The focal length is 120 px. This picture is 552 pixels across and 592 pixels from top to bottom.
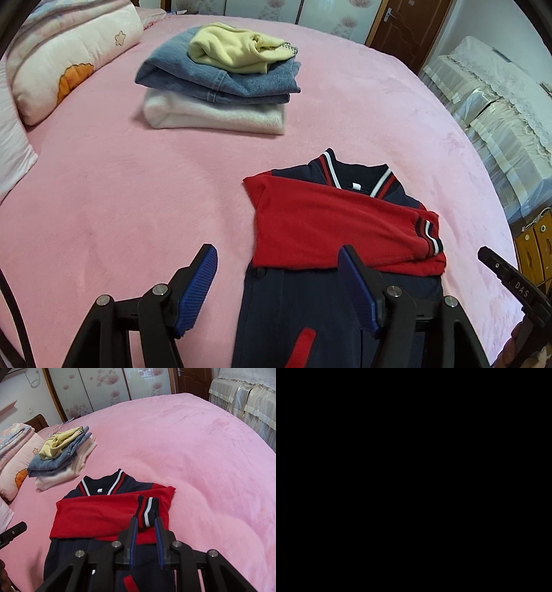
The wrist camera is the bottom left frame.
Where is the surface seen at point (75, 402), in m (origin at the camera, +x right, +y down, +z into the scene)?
(-1.194, -1.467, 1.702)

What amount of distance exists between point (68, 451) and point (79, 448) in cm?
8.0

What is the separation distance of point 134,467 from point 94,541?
224 millimetres

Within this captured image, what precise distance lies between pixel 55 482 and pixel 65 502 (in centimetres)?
16.6

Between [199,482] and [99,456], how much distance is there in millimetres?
365

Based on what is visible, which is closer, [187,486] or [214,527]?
[214,527]

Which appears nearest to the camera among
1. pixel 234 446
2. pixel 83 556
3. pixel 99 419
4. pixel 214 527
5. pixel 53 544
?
pixel 83 556

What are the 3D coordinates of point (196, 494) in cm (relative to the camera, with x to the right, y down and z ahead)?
(12.7, 3.1, 24.3)

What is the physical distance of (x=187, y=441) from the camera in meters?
0.383

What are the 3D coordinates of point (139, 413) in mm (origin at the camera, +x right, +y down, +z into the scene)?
(4, -442, 721)

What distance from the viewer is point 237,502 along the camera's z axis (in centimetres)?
19.5

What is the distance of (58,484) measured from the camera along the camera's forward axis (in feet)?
1.348

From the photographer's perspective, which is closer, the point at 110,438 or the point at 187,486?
the point at 187,486

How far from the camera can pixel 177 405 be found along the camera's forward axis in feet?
2.429

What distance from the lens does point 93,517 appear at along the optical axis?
0.243 m

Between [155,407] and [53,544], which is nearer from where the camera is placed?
[53,544]

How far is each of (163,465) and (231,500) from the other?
203 mm

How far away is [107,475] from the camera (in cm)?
35.7

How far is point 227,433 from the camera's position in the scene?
36.3cm

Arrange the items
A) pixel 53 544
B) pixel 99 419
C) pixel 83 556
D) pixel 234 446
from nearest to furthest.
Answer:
pixel 83 556 → pixel 53 544 → pixel 234 446 → pixel 99 419

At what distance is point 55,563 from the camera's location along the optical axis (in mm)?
187

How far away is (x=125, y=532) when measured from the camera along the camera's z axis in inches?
3.53

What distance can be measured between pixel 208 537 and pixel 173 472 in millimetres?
186
